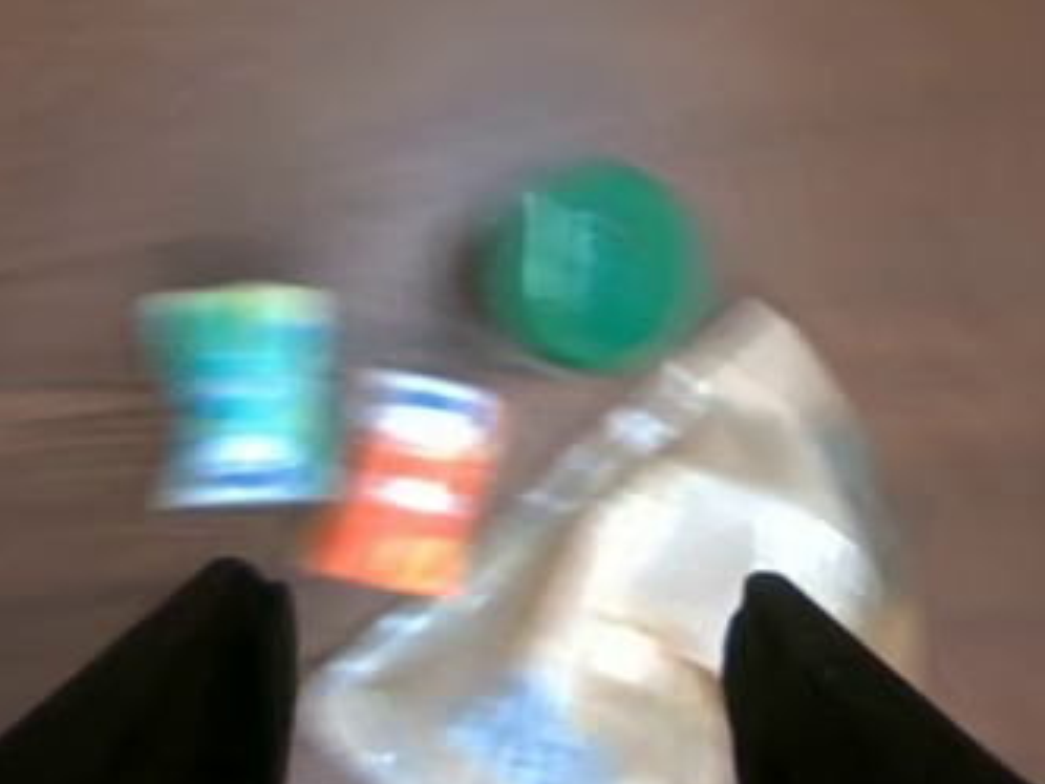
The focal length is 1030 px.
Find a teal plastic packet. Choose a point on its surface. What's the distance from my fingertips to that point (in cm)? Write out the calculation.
Where the fingertips would meet: at (492, 620), depth ≈ 9.5 cm
Teal plastic packet: at (234, 338), depth ≈ 34.8 cm
Ahead = object depth - fingertip depth = 34.8 - 9.5 = 25.3 cm
Right of the fingertips ≈ -9.0 cm
Down from the fingertips ≈ -0.7 cm
Straight-line distance = √(ahead² + right² + down²) = √(25.3² + (-9.0)² + (-0.7)²) = 26.9 cm
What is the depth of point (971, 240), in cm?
43.8
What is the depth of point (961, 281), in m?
0.435
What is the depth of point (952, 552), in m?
0.421
